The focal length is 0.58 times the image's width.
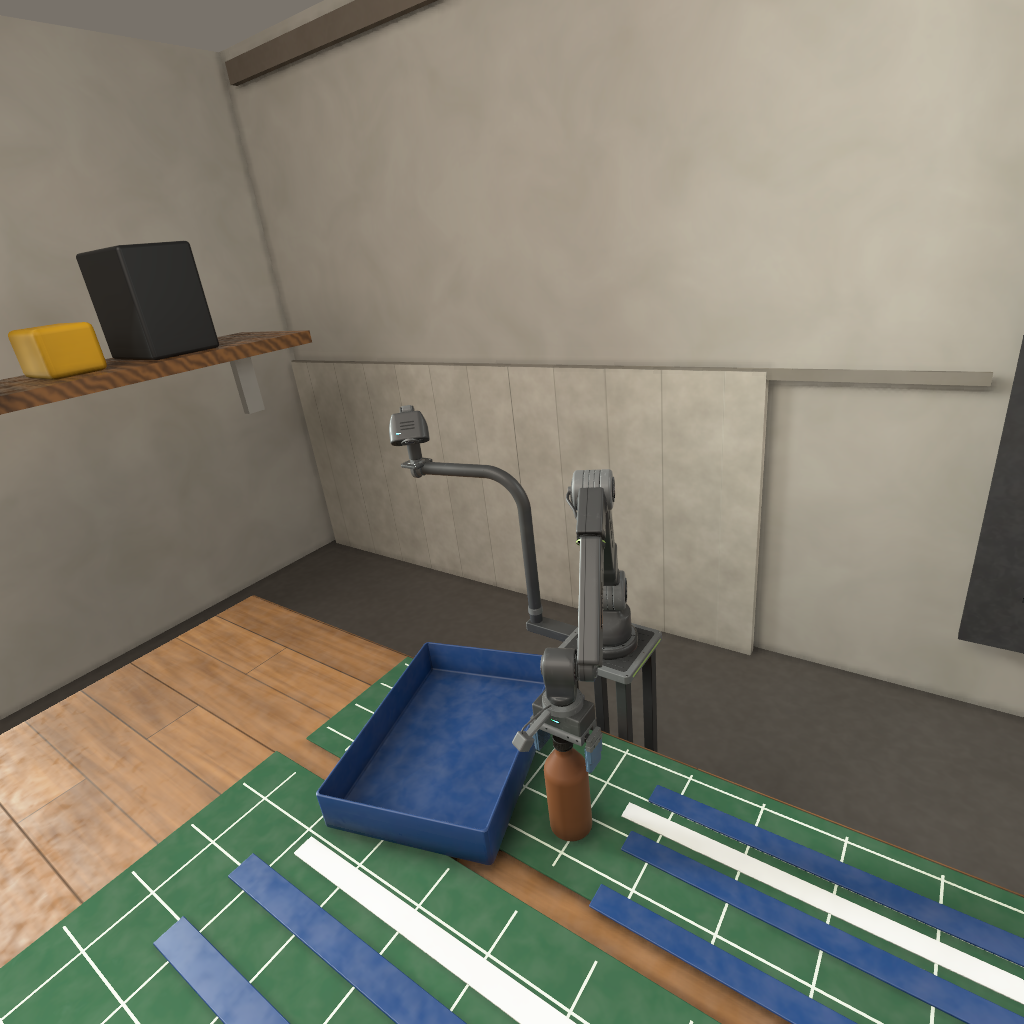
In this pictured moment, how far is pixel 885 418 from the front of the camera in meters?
2.115

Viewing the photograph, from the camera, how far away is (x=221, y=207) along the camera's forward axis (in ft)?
11.000

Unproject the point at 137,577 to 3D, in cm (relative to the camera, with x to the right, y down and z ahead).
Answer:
(-200.2, 35.0, 328.4)

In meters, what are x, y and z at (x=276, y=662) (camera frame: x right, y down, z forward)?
(-0.681, 0.435, 1.775)

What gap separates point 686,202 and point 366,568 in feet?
8.890

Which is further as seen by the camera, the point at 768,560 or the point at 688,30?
the point at 768,560

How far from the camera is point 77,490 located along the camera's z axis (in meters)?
2.995

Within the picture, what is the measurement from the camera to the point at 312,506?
413.6 centimetres

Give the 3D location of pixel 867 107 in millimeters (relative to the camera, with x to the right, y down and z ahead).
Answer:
(1057, -1202, 1826)

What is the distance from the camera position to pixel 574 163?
7.829ft

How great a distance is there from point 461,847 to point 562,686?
1.234ft

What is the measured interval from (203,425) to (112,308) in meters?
1.306

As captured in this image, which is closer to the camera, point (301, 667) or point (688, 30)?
point (301, 667)

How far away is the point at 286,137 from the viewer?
3185mm

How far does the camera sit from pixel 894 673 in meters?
2.445

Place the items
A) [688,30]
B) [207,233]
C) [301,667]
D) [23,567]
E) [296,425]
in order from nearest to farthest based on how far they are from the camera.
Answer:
[301,667] → [688,30] → [23,567] → [207,233] → [296,425]

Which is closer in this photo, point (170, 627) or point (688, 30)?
point (688, 30)

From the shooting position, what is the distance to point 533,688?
5.004ft

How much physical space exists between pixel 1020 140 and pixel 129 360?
114.68 inches

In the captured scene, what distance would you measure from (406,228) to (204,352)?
1226 millimetres

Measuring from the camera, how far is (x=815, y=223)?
201.2 cm

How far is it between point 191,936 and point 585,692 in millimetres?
1786

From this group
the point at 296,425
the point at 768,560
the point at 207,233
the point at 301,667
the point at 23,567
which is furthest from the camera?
the point at 296,425
